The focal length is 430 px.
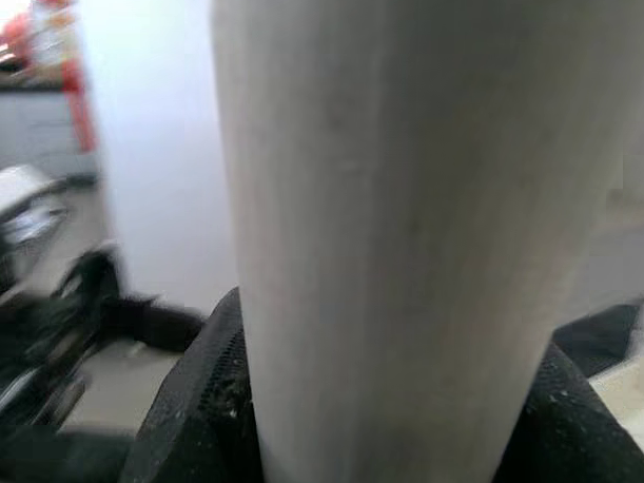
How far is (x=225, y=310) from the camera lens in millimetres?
77

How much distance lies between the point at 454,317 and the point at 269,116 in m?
0.035

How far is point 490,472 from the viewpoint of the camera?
0.203 ft

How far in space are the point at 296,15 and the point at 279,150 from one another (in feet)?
0.049

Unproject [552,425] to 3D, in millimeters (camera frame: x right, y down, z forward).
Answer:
(33, 26, 61)

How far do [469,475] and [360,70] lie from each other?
5.6cm

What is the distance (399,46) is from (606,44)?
22 mm

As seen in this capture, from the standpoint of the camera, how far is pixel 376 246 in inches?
2.06

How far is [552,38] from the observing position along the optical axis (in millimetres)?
43

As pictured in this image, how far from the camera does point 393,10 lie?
0.042 metres

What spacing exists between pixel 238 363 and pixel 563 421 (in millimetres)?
48

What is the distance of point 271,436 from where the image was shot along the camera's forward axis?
60mm

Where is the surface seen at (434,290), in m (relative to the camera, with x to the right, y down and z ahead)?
(0.014, 0.006, 0.054)

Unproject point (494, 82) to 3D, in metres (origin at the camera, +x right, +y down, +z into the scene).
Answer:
(0.018, -0.016, 0.044)

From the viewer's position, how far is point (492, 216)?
0.050 metres

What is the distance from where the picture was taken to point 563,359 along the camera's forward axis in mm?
70

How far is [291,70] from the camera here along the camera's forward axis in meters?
0.047
